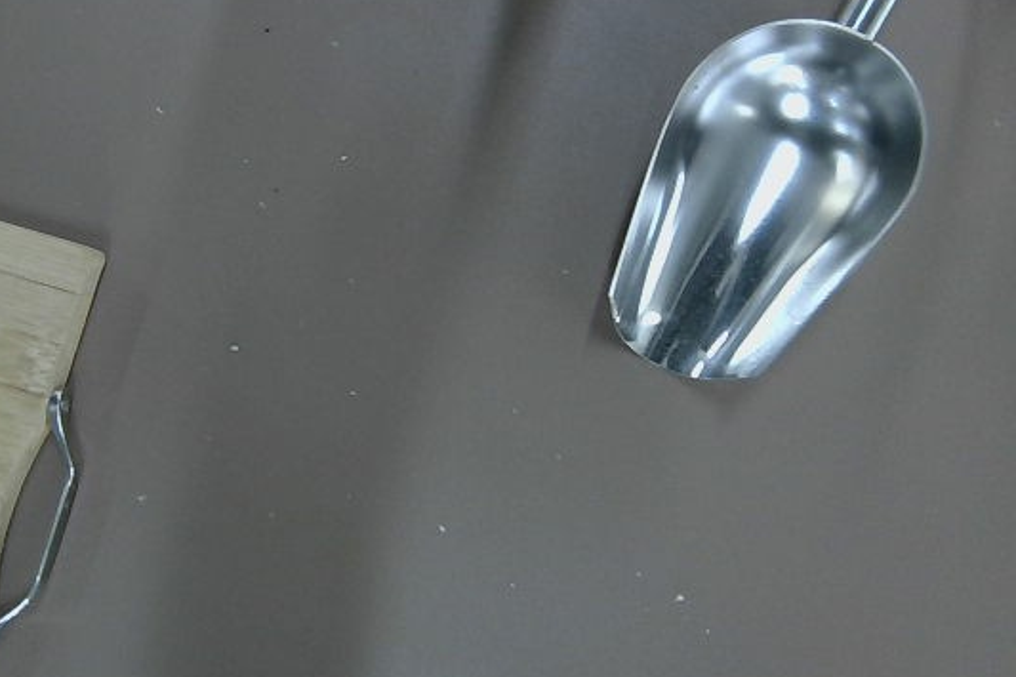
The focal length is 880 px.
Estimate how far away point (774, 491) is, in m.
0.37
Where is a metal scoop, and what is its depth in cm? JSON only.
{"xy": [771, 201], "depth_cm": 36.0}
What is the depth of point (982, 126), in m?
0.38
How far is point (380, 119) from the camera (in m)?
0.39
